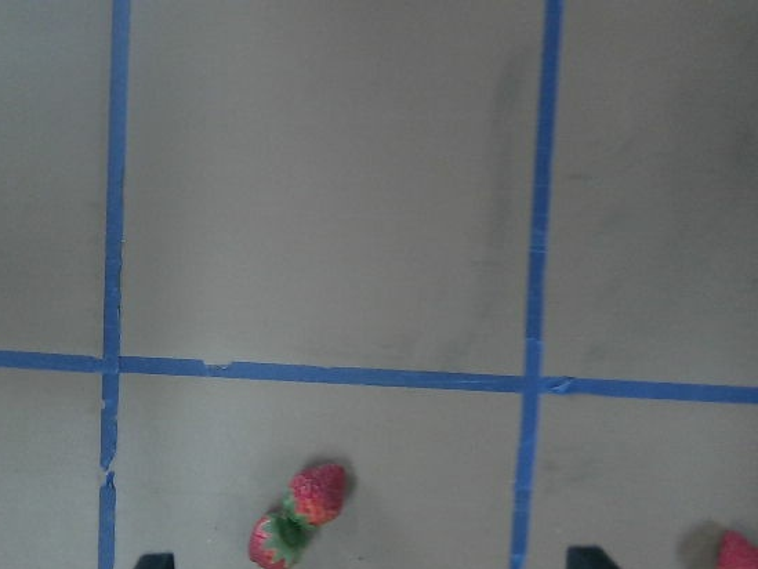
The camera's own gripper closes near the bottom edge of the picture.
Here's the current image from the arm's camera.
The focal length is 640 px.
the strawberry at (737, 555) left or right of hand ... right
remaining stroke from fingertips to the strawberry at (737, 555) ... 18.9 cm
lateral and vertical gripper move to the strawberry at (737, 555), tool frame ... 22.0 cm right, 8.6 cm down
